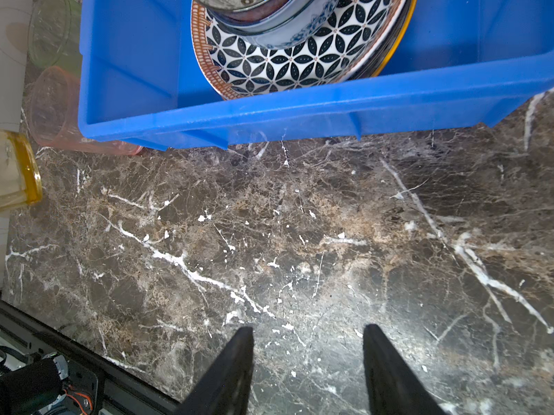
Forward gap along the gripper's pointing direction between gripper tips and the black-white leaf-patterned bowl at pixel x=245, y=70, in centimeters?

19.9 centimeters forward.

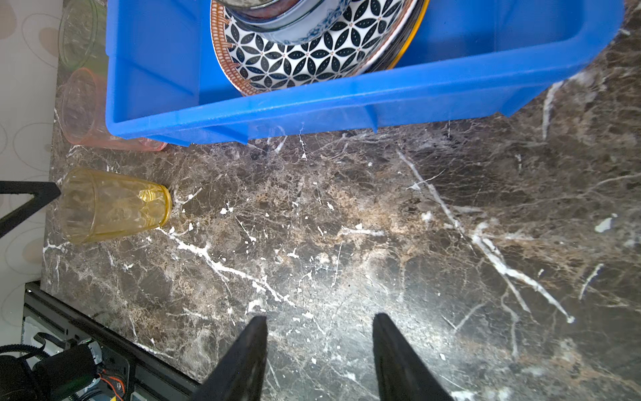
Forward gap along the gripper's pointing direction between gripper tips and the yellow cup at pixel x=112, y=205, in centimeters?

17.1 centimeters forward.

